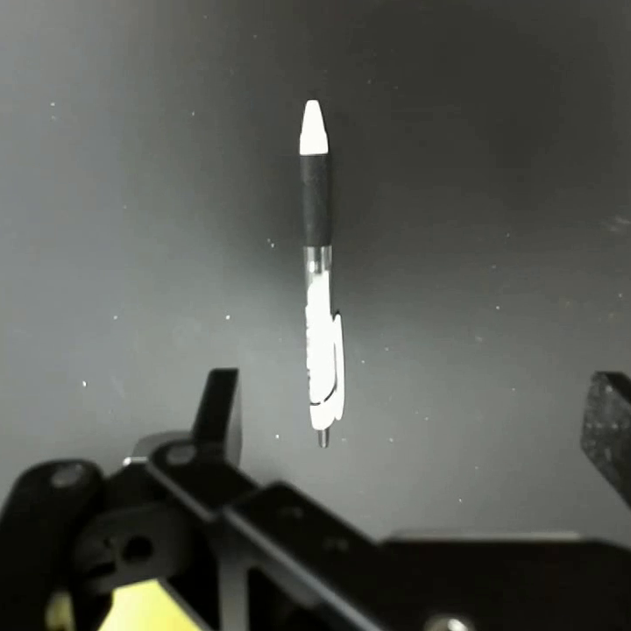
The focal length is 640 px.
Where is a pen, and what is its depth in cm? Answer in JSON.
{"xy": [322, 321], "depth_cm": 26.2}
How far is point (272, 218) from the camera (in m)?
0.253
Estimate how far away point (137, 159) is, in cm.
25.0
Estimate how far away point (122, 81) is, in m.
0.242
